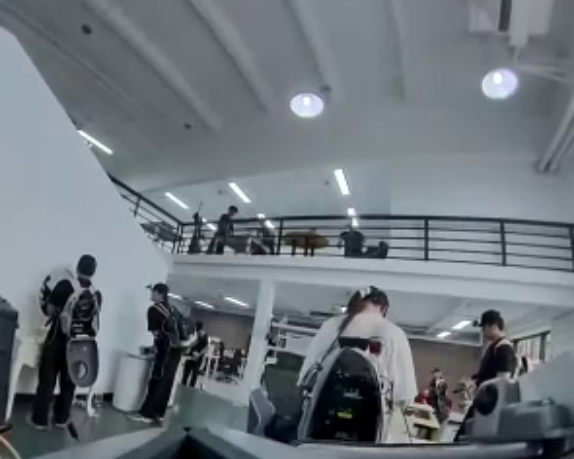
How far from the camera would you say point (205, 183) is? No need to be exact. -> Around 24 feet.
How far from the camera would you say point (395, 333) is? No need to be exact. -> Around 4 feet.
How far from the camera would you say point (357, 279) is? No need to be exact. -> Around 16 feet.
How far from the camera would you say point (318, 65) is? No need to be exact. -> Around 17 feet.
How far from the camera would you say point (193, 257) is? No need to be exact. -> Around 19 feet.
